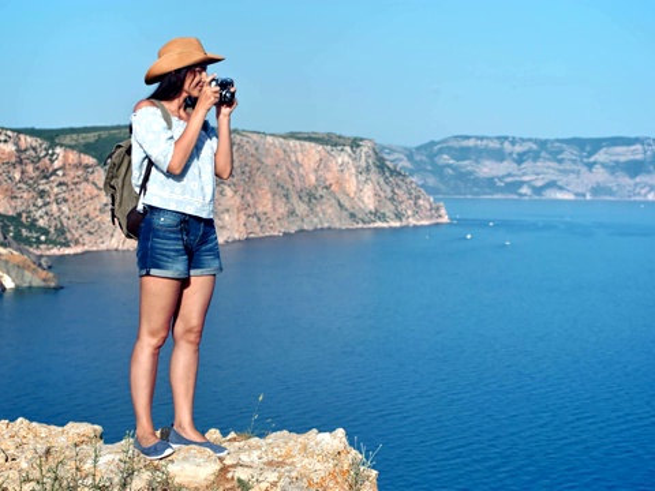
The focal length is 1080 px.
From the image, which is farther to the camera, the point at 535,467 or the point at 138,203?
the point at 535,467

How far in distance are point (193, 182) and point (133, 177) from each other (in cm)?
47

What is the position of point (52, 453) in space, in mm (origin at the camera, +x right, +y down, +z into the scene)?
(-2162, 1636, 8484)

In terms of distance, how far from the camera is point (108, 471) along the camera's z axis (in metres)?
8.06

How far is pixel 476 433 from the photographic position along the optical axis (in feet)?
174

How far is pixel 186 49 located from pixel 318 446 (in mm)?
3311

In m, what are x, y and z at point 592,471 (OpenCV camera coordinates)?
(11.71, 9.97, 47.63)

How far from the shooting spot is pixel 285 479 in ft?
26.8

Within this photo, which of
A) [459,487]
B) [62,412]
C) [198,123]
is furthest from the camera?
[62,412]

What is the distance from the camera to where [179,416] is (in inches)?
351

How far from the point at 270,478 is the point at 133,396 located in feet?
4.58

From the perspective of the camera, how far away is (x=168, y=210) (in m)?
8.34

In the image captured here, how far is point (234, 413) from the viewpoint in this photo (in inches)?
2115

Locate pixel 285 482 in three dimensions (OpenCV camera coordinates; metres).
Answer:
(-0.31, 1.78, 8.13)

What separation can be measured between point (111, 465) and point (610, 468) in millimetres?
43085

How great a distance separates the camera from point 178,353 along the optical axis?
8.91 metres

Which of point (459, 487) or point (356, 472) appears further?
point (459, 487)

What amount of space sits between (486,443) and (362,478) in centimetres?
4416

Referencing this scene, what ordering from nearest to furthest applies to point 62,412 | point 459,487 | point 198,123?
point 198,123, point 459,487, point 62,412

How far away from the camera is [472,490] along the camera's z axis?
4397 centimetres

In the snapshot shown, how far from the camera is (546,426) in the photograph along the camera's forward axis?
54.8m

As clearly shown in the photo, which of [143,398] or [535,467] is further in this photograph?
[535,467]

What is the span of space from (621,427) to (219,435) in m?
48.7
